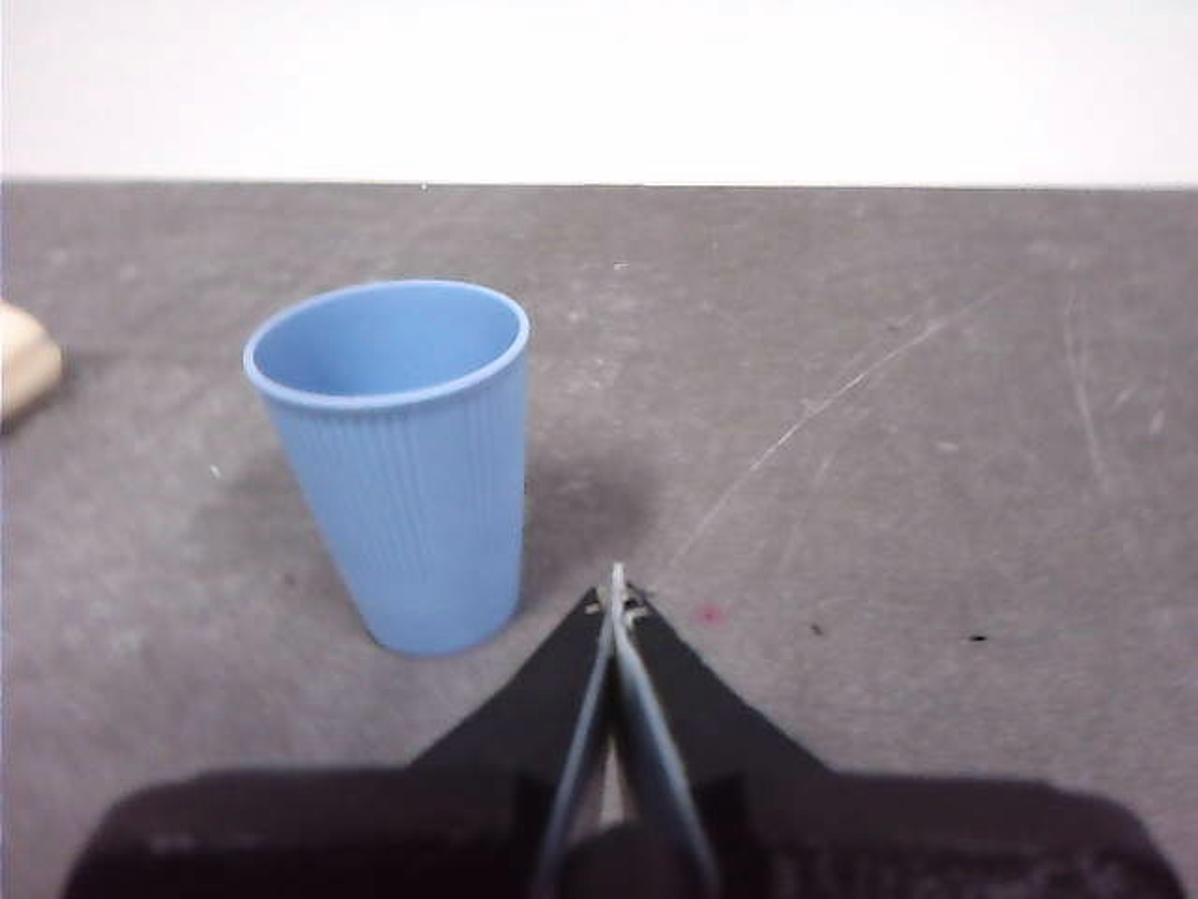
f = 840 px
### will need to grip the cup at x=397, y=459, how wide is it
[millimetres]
~70 mm

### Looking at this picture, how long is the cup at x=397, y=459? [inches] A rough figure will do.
~5 in

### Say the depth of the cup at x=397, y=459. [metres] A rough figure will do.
~0.23 m

